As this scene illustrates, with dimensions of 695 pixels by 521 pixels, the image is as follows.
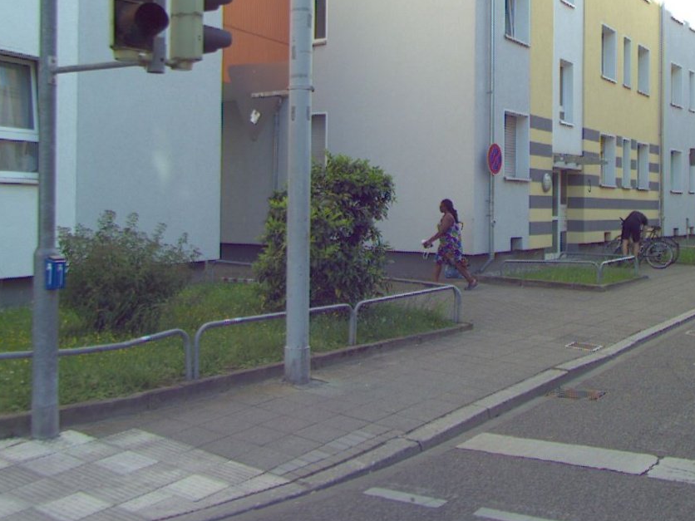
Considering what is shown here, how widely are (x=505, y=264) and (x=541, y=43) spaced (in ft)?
16.3

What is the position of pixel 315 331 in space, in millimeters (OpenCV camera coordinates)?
(-317, 689, 8553)

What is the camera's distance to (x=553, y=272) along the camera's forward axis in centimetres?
1511

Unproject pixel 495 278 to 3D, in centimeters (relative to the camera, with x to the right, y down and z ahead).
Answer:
(281, 32, 1534)

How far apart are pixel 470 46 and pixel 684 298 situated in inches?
230

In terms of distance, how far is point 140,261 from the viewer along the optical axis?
7794 millimetres

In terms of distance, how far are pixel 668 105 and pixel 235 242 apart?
623 inches

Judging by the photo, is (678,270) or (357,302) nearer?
(357,302)

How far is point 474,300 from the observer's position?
12.3 meters

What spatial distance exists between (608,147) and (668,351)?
1387cm

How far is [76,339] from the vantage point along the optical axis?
757 cm

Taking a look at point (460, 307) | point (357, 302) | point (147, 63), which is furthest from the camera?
point (460, 307)

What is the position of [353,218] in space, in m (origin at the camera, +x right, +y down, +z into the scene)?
(0.09, -0.48, 9.44)

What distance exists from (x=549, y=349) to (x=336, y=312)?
8.06ft

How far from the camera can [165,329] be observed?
25.4 feet

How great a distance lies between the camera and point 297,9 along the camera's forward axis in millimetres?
6943

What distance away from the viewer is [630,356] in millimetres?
8945

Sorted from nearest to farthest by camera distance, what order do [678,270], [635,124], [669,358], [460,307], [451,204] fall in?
[669,358], [460,307], [451,204], [678,270], [635,124]

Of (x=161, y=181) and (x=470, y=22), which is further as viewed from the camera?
(x=470, y=22)

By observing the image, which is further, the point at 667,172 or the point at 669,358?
the point at 667,172

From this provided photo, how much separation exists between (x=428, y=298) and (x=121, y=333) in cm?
548

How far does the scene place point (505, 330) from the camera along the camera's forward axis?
999 centimetres

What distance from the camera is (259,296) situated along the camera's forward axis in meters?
9.64
